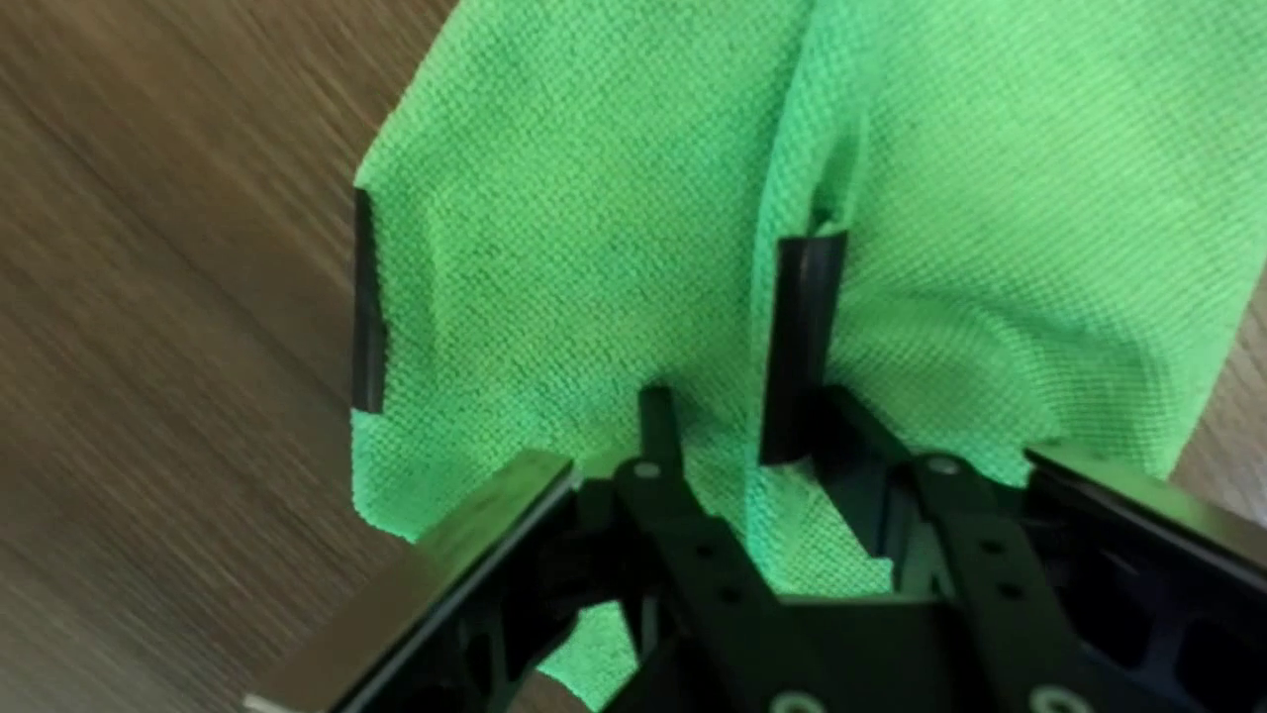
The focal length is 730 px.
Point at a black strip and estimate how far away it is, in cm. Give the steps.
Position in the image: (367, 320)
Opposite edges: (368, 412), (371, 208)
Size in pixels = sqrt((371 - 368)**2 + (412 - 208)**2) = 204 px
True size ~ 4.3 cm
Depth = focal length * true size / size in pixels = 730 * 4.3 / 204 = 15.4 cm
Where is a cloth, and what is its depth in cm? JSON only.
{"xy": [622, 140], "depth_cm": 14.3}
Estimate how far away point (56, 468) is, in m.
0.190
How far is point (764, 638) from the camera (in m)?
0.078
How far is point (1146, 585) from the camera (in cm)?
10.4
